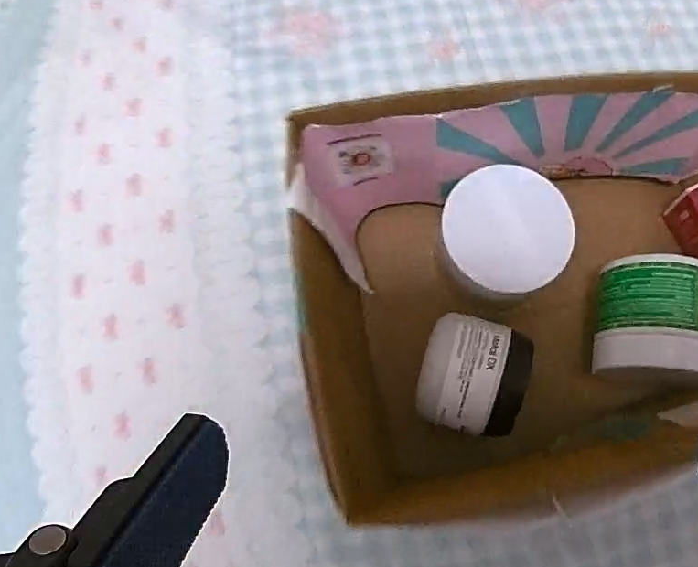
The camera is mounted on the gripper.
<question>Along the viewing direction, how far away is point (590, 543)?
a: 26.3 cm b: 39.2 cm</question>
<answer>a: 26.3 cm</answer>
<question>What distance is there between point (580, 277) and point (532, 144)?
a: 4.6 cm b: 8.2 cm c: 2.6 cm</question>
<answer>b: 8.2 cm</answer>
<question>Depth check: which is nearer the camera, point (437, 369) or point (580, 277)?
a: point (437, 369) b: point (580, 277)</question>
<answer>a: point (437, 369)</answer>
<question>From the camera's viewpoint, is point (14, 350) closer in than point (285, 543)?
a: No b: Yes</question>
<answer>a: No</answer>
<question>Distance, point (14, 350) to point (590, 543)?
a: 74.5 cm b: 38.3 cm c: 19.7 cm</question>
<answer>b: 38.3 cm</answer>
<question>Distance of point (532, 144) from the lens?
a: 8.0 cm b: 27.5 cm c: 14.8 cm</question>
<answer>b: 27.5 cm</answer>
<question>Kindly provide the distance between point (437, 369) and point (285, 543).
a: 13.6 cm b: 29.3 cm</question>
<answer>a: 13.6 cm</answer>
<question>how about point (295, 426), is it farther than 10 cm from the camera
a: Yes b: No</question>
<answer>a: Yes</answer>
